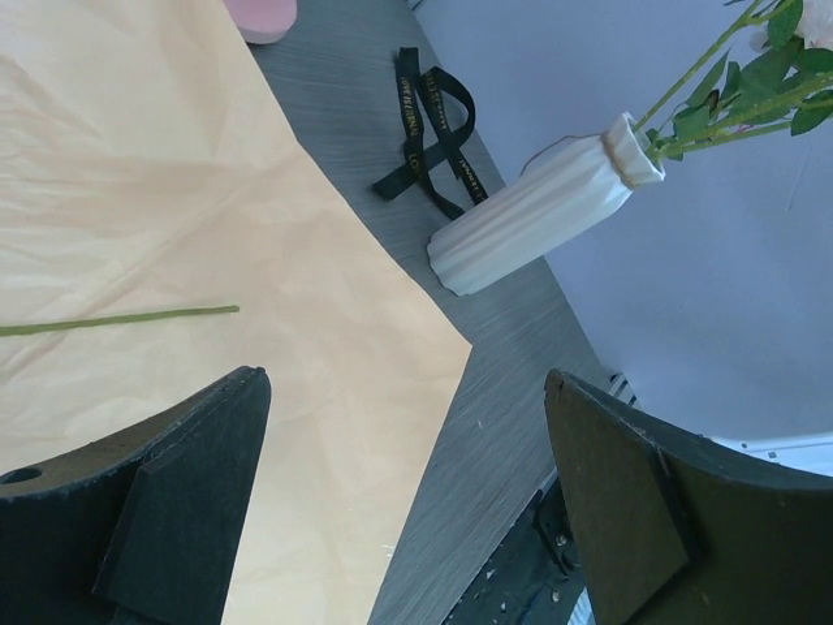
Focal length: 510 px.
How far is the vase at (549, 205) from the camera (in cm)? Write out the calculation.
Real size: about 24.2 cm
Opposite edges: (438, 277), (648, 142)
Size in the image = sqrt((648 - 438)^2 + (277 - 142)^2) = 250 px
Distance = focal length * real size / size in the image = 510 * 24.2 / 250 = 49.4 cm
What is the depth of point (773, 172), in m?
0.652
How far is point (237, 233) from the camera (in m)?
0.394
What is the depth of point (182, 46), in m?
0.372
